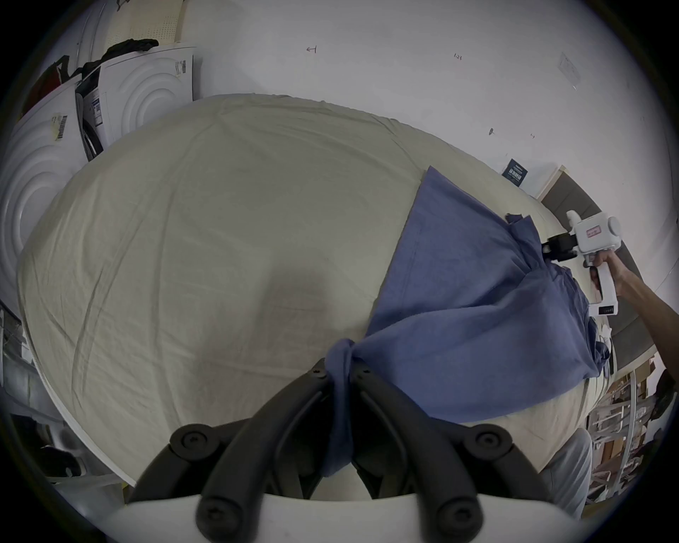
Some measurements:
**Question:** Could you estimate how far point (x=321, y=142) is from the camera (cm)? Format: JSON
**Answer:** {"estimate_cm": 31.9}

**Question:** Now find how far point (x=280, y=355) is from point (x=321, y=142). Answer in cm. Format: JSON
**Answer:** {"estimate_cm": 35.3}

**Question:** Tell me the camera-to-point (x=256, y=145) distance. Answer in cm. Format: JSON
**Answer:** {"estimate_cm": 27.0}

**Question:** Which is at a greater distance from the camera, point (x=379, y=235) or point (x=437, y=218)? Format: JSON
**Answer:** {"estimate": "point (x=437, y=218)"}

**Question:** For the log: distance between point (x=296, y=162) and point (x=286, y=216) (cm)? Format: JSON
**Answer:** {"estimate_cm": 12.2}

